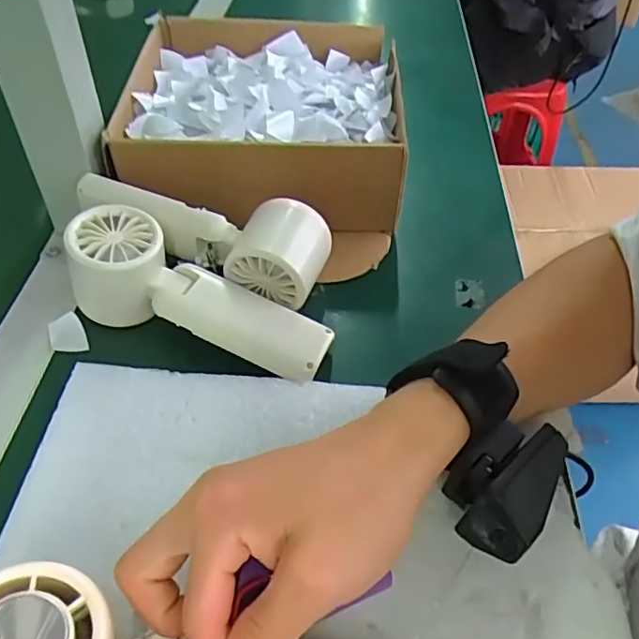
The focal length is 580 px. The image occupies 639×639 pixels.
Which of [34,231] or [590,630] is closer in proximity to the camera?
[590,630]

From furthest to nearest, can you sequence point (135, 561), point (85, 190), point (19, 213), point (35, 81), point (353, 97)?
point (19, 213)
point (353, 97)
point (85, 190)
point (35, 81)
point (135, 561)

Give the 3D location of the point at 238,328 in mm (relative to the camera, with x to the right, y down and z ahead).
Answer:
(-46, 5, 331)

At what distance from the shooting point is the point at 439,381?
0.811ft

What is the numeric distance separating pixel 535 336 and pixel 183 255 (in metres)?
0.227

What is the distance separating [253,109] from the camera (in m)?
0.421

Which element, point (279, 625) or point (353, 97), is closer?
point (279, 625)

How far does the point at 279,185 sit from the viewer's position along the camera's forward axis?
0.399 metres

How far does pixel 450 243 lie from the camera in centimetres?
43.6

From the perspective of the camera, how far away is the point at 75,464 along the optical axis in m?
0.289

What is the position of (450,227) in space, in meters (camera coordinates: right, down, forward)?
(0.100, -0.071, 0.445)

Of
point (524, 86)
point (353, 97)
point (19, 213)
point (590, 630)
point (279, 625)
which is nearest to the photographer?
point (279, 625)

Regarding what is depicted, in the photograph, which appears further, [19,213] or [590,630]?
[19,213]

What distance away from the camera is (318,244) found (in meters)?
0.359

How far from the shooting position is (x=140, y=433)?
0.993ft

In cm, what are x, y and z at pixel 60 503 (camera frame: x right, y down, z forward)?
(-12.4, 8.8, 27.6)

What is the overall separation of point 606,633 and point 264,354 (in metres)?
0.211

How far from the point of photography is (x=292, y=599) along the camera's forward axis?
0.189 metres

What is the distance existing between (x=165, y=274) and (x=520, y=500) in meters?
0.233

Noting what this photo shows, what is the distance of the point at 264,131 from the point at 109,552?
11.10 inches

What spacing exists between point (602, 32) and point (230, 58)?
1119mm

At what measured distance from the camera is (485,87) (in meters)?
1.308

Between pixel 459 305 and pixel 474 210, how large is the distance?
10.4cm
